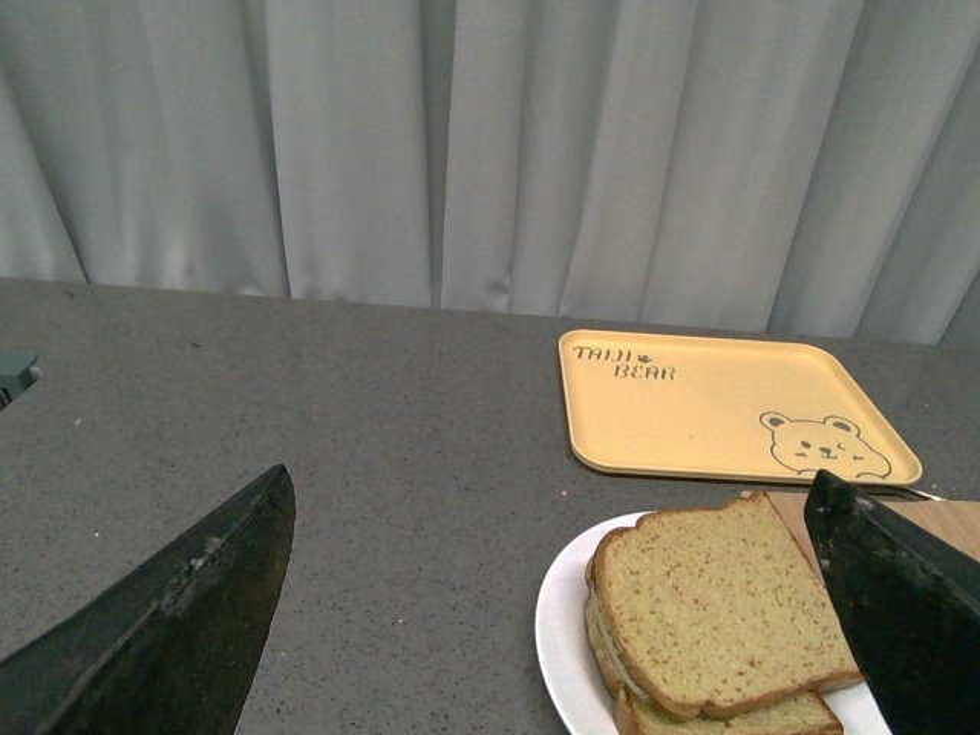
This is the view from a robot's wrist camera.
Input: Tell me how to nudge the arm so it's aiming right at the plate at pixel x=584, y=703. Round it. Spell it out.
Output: Right two inches, down ten inches
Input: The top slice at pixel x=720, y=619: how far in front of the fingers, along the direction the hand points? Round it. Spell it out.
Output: Five inches
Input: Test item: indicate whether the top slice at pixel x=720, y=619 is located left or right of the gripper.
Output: Right
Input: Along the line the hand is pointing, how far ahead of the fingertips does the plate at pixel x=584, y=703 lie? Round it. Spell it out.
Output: Four inches
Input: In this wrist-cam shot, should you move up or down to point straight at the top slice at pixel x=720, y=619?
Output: Down
